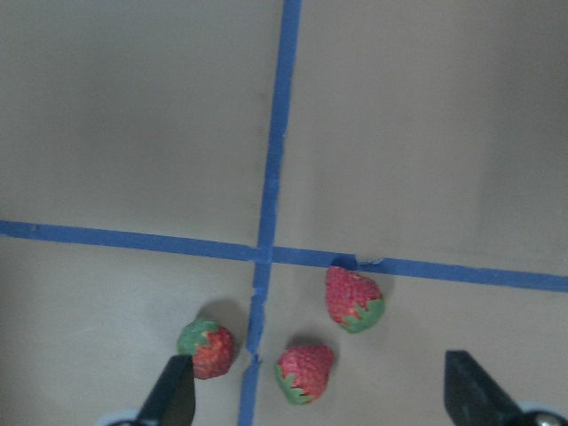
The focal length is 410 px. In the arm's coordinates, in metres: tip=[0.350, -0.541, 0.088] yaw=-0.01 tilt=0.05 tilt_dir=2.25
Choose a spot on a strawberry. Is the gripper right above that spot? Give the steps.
Strawberry: pixel (353, 297)
Spot straight below the gripper: (311, 300)
Error right in the image ≈ 0.022 m
Error up in the image ≈ 0.009 m
Image right, in the arm's axes = (cos(yaw), sin(yaw)) = (cos(-0.01), sin(-0.01)) = (1.000, -0.010)
Image up, in the arm's axes = (-sin(yaw), cos(yaw)) = (0.010, 1.000)
Move = error right * image right + error up * image up = 0.022 * (1.000, -0.010) + 0.009 * (0.010, 1.000) = (0.022, 0.009) m
Target = tip + move = (0.350, -0.541) + (0.022, 0.009) = (0.372, -0.532) m
Length of the move = sqrt(0.022^2 + 0.009^2) = 0.024 m
Lined up (within 0.02 m)? 0.024 >= 0.02, so no
